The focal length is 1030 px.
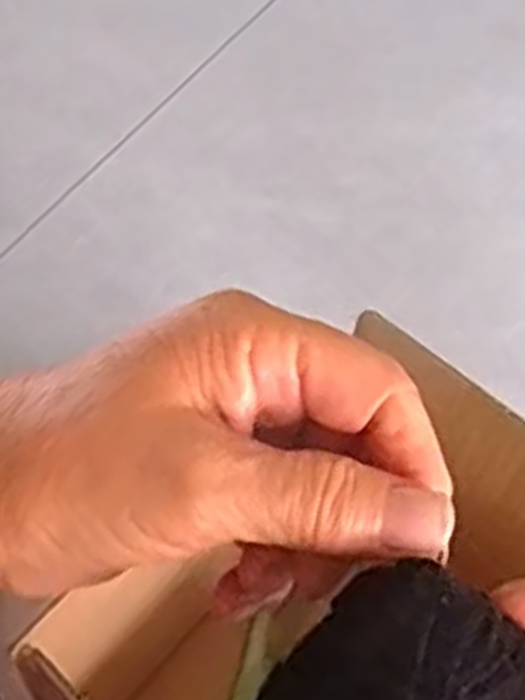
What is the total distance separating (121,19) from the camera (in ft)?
3.52

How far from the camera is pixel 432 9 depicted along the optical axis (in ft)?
3.52

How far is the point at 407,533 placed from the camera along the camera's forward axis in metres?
0.24

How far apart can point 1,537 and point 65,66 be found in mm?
868

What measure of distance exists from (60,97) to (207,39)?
16.5 centimetres

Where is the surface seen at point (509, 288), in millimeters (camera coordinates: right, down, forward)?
(219, -55, 899)

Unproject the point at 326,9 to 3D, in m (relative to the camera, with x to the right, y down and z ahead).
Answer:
(0.069, -0.367, 1.071)

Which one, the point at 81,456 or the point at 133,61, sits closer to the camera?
the point at 81,456

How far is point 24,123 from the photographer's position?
1.01 meters

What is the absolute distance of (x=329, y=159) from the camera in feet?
3.19

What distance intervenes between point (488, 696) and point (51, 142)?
2.818ft

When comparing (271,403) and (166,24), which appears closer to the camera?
(271,403)

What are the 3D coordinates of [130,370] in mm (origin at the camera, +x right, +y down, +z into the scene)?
(-32, 4, 250)

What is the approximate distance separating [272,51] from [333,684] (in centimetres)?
89.6

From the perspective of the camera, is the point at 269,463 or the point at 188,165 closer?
the point at 269,463

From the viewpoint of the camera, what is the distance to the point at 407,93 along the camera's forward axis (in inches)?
39.82

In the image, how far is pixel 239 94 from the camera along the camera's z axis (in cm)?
101.4

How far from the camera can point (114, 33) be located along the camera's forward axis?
41.62 inches

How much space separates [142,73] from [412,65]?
0.28 metres

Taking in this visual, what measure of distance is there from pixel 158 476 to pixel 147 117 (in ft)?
2.67

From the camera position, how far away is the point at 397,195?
3.104ft
